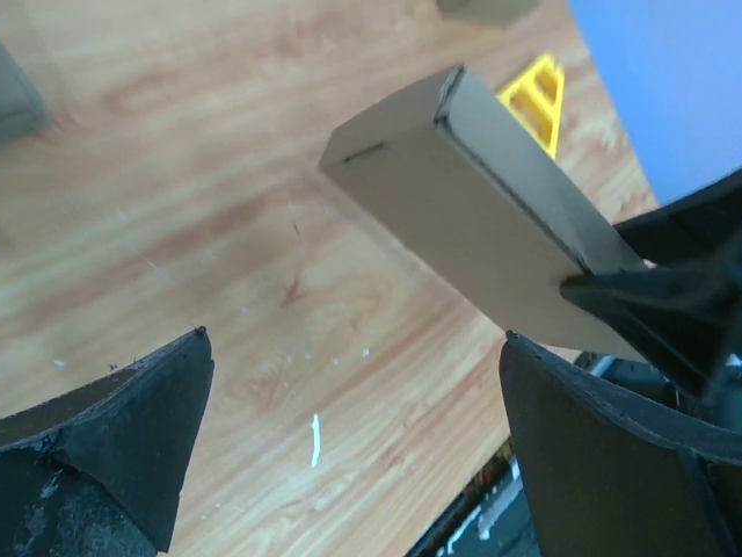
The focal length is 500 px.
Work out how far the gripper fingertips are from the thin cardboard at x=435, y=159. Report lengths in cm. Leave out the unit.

10.7

